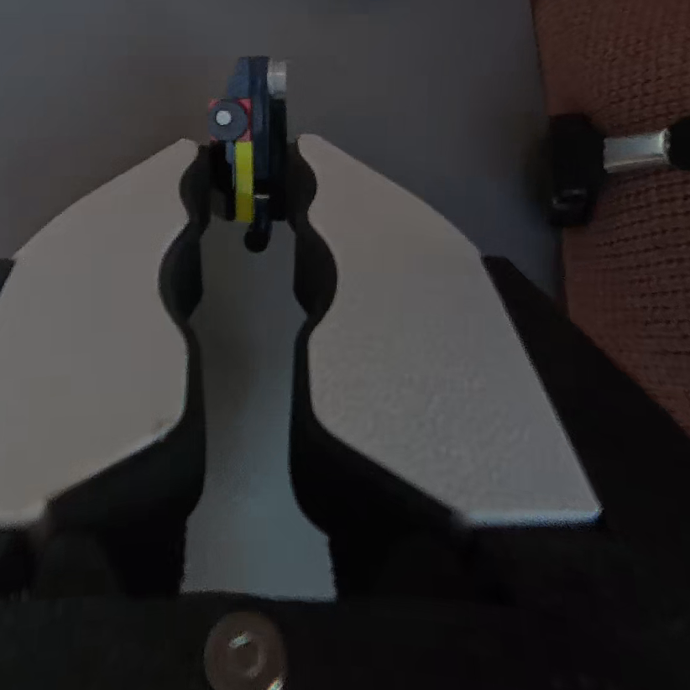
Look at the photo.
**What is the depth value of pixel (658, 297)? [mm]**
182

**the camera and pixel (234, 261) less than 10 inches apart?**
yep

